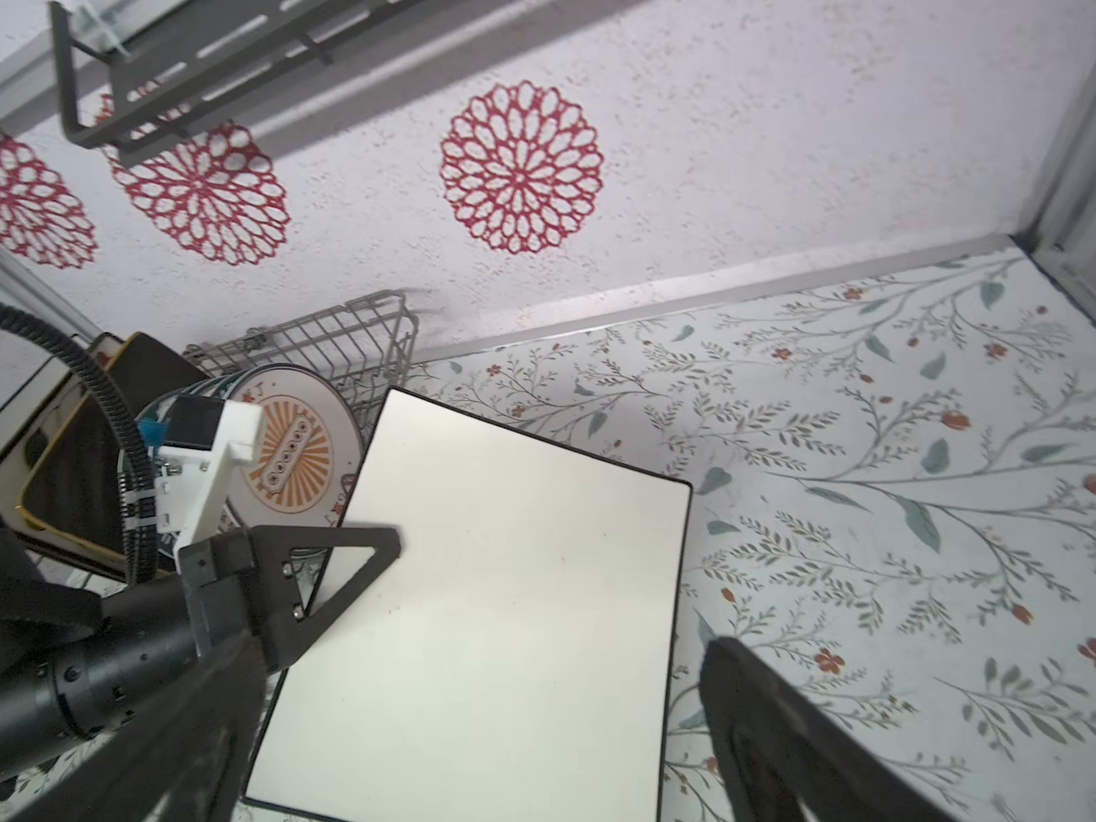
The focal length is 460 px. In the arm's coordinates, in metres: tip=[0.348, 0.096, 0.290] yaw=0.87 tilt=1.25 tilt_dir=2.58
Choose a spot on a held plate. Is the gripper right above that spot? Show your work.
Held plate: pixel (304, 447)
Where the gripper would land: (651, 787)
Gap right in the picture ≈ -0.277 m
Gap up in the picture ≈ 0.270 m
Picture right, in the arm's axes = (cos(yaw), sin(yaw)) = (cos(0.87), sin(0.87)) = (0.645, 0.764)
Picture up, in the arm's axes = (-sin(yaw), cos(yaw)) = (-0.764, 0.645)
Move = gap right × picture right + gap up × picture up = -0.277 × (0.645, 0.764) + 0.270 × (-0.764, 0.645) = (-0.385, -0.037) m
Target = tip + move = (0.348, 0.096) + (-0.385, -0.037) = (-0.037, 0.059) m
Distance to move = √((-0.385)² + (-0.037)²) = 0.387 m
Lined up (within 0.02 m)? 0.387 ≥ 0.02, so no
